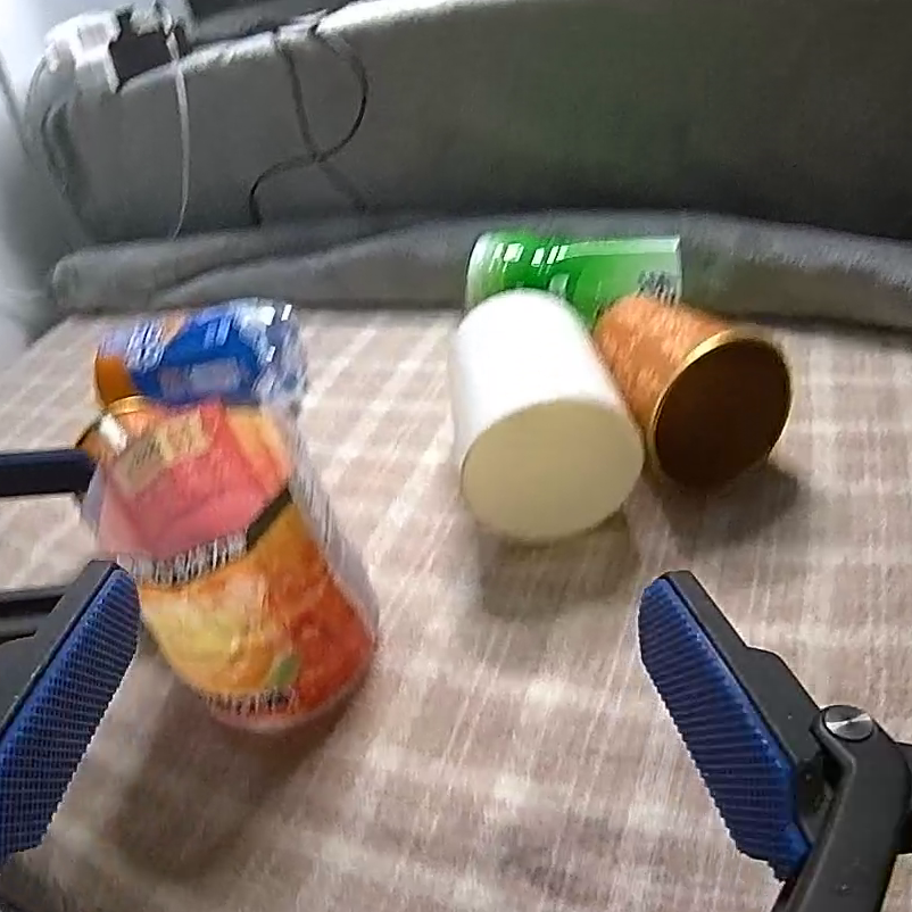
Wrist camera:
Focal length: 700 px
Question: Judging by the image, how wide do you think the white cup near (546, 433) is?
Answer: Approx. 2.7 inches.

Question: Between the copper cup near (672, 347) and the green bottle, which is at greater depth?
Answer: The green bottle.

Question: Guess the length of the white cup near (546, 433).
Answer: Approx. 4.5 inches.

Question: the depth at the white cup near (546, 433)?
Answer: Approx. 10.1 inches.

